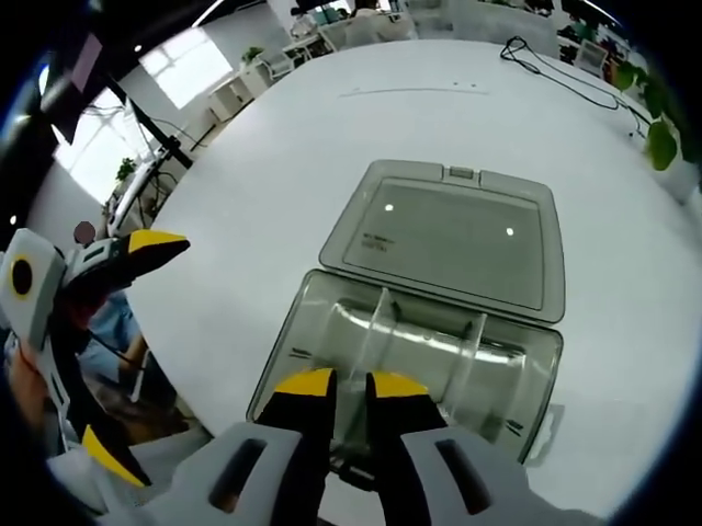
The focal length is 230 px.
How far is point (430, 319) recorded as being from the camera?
14.3 centimetres

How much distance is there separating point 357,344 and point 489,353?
3.72 inches

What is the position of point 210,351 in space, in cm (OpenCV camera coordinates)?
(-15.3, 9.0, 20.6)

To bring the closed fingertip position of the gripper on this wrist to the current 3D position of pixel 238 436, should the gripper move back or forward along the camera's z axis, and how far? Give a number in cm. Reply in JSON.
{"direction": "back", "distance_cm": 8.0}

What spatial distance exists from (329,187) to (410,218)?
0.387 feet

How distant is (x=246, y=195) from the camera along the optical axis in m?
0.304

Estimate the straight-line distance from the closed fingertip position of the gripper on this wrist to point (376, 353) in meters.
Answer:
0.032

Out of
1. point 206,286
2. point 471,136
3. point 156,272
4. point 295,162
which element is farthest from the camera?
point 156,272

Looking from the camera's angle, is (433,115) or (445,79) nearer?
(433,115)

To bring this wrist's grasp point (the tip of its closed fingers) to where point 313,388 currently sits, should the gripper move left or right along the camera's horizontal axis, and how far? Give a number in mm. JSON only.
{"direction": "left", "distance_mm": 20}

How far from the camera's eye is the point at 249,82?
8.110 feet

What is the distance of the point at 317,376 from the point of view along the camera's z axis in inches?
3.89

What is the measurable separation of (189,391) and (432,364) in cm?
26.2

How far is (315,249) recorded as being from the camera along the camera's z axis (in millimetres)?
214

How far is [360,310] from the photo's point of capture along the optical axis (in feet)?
0.566

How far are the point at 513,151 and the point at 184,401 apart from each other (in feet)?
1.568

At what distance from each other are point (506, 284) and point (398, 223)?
0.287 ft

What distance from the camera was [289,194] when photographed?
266 mm

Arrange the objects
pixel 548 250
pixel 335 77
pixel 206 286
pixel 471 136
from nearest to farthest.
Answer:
pixel 548 250
pixel 471 136
pixel 206 286
pixel 335 77

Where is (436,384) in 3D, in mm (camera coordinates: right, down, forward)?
(55, 76, 132)

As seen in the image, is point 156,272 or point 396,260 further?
point 156,272

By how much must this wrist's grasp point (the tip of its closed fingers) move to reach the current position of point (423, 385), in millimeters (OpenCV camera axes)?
(44, 16, 9)

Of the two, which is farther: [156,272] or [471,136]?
[156,272]

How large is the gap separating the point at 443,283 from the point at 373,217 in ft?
0.243

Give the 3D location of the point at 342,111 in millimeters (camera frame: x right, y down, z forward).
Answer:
(-15, -269, 331)

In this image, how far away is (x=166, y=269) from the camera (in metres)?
0.318

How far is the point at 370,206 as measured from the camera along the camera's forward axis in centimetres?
18.0
